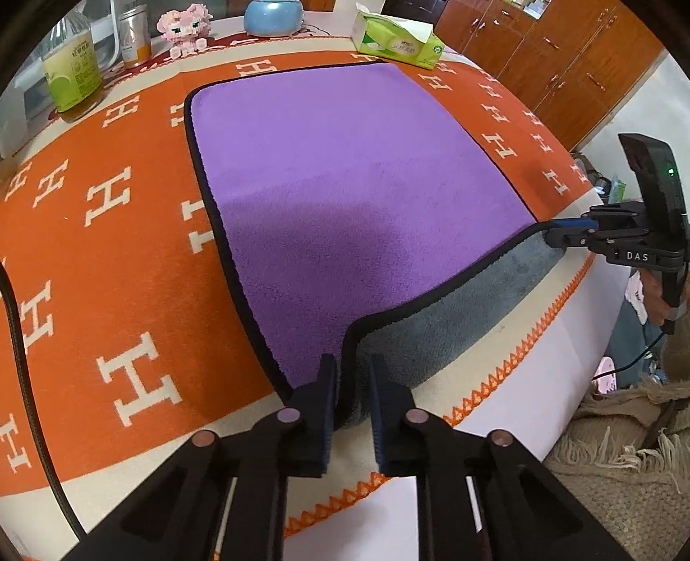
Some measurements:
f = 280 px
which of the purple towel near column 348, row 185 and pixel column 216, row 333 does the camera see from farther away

the purple towel near column 348, row 185

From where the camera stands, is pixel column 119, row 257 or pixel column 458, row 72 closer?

pixel column 119, row 257

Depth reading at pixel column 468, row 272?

18.3 centimetres

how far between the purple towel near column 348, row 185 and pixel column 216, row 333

13.7 centimetres

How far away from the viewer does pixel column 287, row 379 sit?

13.7 centimetres

